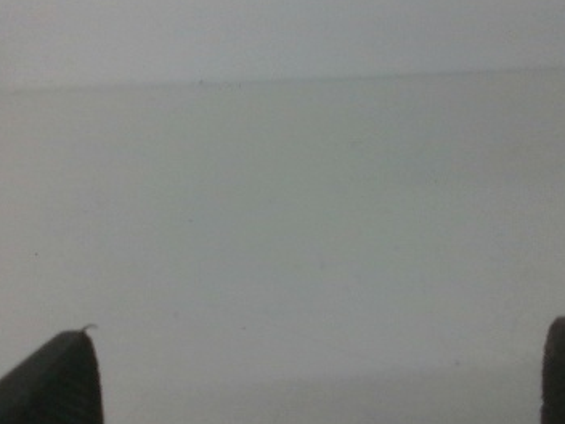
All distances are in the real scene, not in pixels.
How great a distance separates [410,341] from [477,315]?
0.134 ft

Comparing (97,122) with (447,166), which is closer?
(447,166)

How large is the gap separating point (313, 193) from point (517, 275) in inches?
5.60

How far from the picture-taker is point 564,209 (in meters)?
0.45

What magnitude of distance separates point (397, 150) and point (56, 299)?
0.26 m

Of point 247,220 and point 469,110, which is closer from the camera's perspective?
point 247,220

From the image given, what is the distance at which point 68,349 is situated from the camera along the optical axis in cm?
10.9

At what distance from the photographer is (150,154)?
0.53 m

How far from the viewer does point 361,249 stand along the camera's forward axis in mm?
423

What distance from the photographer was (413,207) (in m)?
0.46

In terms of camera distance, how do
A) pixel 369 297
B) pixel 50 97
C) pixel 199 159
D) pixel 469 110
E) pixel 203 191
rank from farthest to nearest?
pixel 50 97 → pixel 469 110 → pixel 199 159 → pixel 203 191 → pixel 369 297

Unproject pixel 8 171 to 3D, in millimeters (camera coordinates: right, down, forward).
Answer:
(-191, -29, 515)

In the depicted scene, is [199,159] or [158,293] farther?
[199,159]

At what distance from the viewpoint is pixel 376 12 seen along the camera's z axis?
0.60 meters

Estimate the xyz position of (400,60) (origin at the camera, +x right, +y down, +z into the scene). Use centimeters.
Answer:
(10.2, -13.2, 62.4)

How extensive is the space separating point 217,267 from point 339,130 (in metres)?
0.18

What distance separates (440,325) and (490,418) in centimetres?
6.0

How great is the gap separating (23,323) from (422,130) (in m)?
0.31

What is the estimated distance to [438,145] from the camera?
1.715 ft

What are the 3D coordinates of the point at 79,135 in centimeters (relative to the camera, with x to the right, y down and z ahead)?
(-15.4, -5.8, 55.6)

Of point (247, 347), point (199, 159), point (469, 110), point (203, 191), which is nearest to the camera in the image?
point (247, 347)

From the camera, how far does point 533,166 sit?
493 mm

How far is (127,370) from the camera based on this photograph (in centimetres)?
35.2
